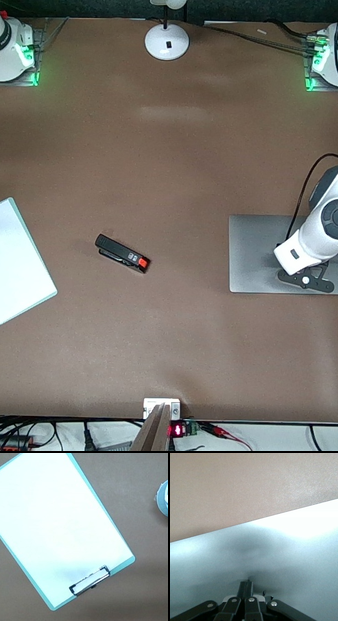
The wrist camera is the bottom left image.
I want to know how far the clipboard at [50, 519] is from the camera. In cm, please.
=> It's 55.7 centimetres away.
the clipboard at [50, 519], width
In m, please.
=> Probably around 0.221 metres.
